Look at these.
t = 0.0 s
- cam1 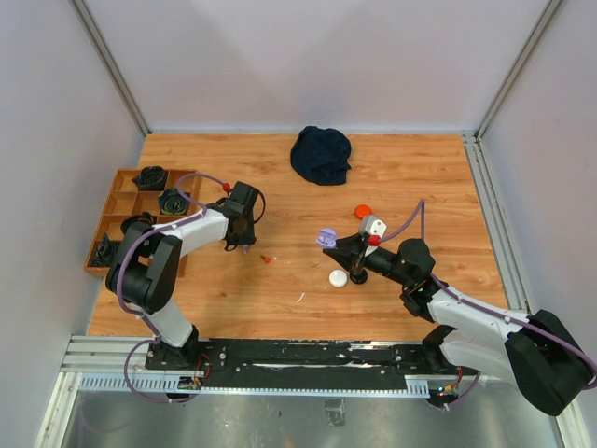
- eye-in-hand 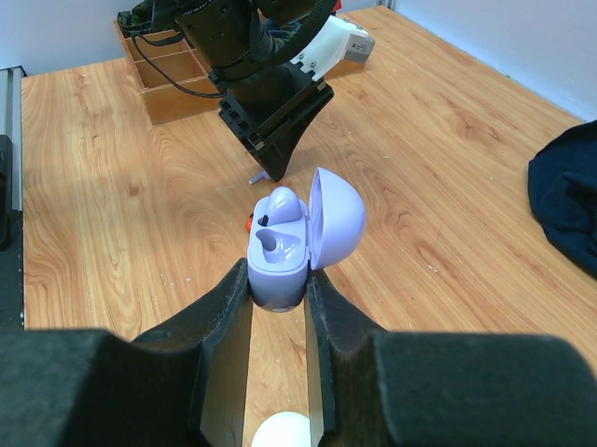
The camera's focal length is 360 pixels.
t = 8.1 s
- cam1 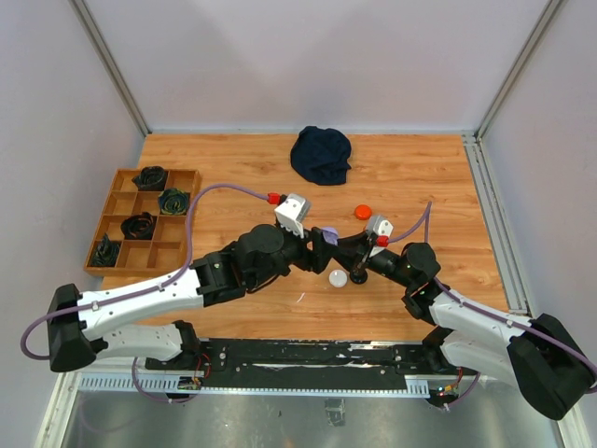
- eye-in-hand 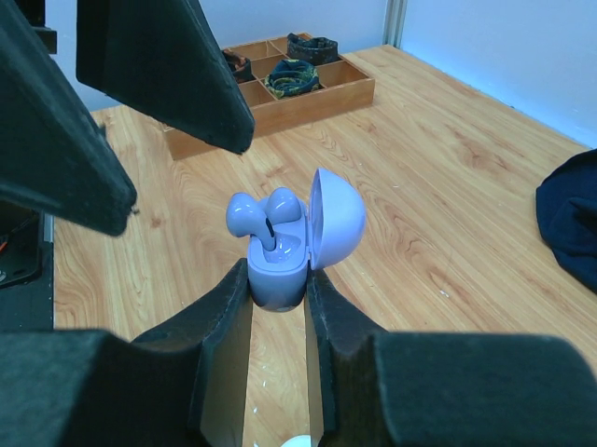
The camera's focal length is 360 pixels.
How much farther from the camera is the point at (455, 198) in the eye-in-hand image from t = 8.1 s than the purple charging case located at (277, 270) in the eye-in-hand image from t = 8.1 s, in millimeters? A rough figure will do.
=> The point at (455, 198) in the eye-in-hand image from t = 8.1 s is 337 mm farther back.
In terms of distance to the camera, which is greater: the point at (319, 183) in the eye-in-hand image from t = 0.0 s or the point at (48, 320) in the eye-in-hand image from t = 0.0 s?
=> The point at (48, 320) in the eye-in-hand image from t = 0.0 s is more distant.
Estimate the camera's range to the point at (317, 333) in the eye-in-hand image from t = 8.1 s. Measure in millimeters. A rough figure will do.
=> Around 80 mm.
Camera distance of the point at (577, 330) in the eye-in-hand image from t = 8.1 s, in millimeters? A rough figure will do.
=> Close to 321 mm.
